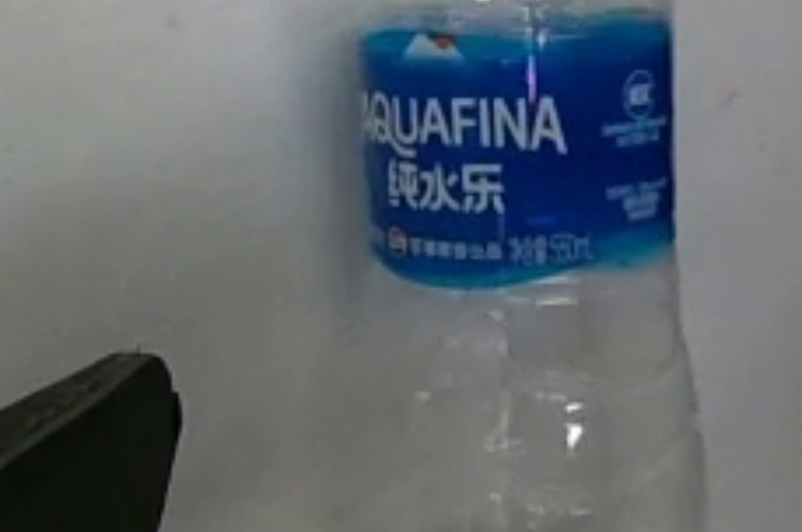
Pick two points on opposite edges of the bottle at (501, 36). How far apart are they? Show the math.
Actual size ≈ 5.2 cm
Edges: (363, 37), (671, 35)
Apparent size = sqrt((671 - 363)^2 + (37 - 35)^2) = 308 px
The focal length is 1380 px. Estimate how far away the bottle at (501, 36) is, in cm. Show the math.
Depth = focal length * actual size / apparent size = 1380 * 5.2 / 308 = 23.3 cm
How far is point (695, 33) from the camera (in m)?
0.30
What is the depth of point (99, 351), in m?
0.26
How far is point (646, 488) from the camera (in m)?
0.31
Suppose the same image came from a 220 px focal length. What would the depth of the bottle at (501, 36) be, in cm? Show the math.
Depth = focal length * actual size / apparent size = 220 * 5.2 / 308 = 3.7 cm
